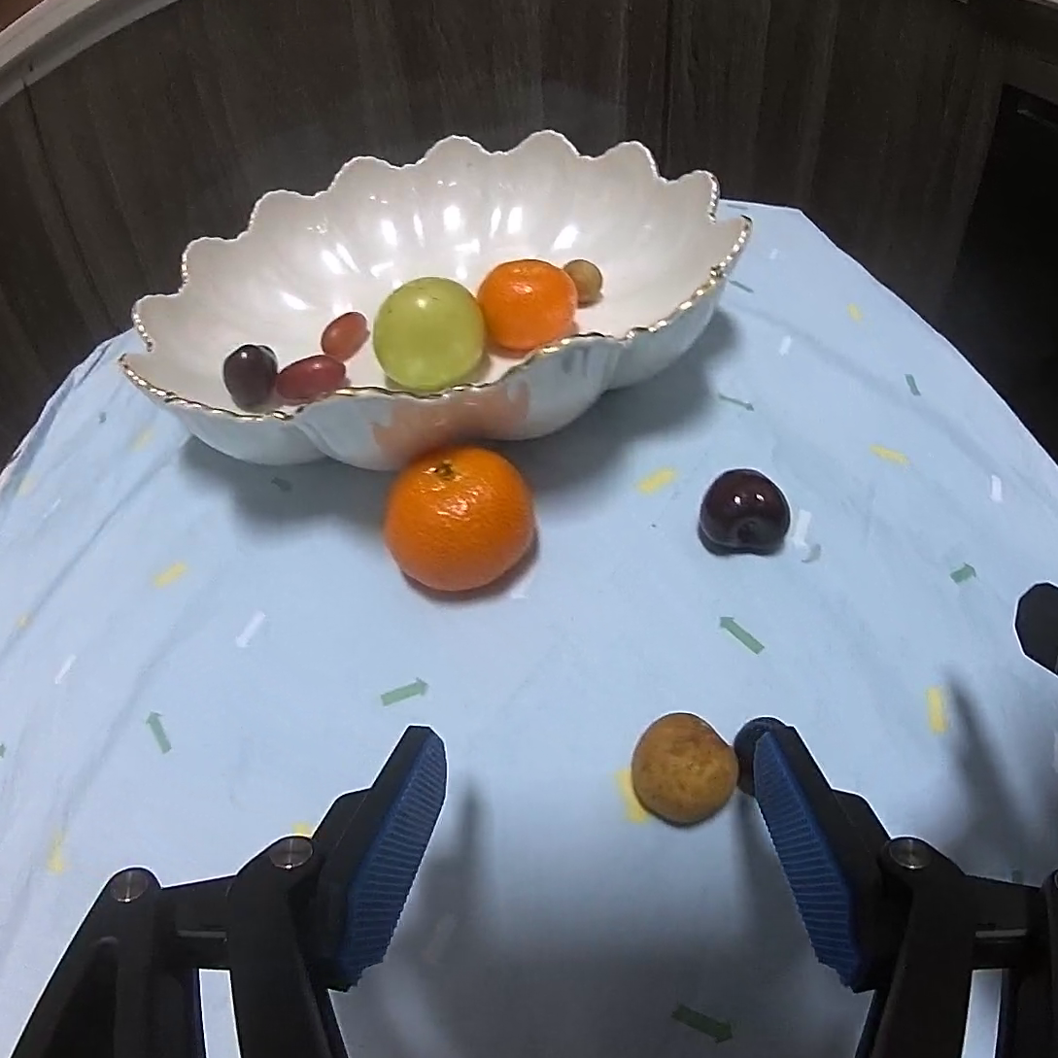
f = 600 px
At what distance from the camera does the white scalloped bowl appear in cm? 31.1 centimeters
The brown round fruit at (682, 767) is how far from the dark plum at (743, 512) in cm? 8.6 centimeters
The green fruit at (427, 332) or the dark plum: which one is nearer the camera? the dark plum
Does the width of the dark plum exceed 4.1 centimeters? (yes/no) no
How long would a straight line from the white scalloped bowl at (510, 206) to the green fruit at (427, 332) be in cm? 16.4 centimeters
